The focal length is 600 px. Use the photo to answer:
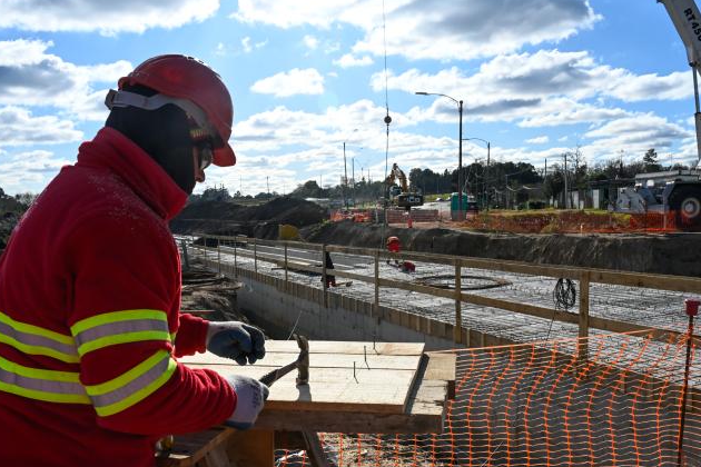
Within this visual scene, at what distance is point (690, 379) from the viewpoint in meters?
5.76

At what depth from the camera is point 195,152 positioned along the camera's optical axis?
1781 millimetres

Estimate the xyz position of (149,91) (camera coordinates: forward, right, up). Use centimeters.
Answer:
(172, -57, 40)

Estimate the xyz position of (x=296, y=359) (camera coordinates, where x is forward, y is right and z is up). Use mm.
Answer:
(2542, -231, -540)

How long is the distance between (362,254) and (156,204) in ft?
34.5

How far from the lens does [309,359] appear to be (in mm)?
2602

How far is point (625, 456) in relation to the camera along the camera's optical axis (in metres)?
5.48

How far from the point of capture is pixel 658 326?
881 centimetres

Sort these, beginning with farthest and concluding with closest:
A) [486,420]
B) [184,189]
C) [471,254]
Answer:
[471,254] > [486,420] > [184,189]

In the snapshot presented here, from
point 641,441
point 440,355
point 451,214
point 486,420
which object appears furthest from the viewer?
point 451,214

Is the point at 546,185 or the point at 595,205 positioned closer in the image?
the point at 595,205

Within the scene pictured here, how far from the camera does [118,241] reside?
4.56ft

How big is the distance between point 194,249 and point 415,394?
2822 centimetres

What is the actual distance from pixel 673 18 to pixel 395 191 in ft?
97.4

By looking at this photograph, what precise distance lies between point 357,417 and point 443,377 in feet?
1.67

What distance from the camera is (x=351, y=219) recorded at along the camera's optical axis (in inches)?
1612

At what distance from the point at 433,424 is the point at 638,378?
4.64 metres

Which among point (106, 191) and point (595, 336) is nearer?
point (106, 191)

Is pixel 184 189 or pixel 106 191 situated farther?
pixel 184 189

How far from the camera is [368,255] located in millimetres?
11645

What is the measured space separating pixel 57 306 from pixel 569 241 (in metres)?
21.6

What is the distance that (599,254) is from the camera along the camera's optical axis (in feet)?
65.3

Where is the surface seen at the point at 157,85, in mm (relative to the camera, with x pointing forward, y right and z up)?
(1695, -539, 413)
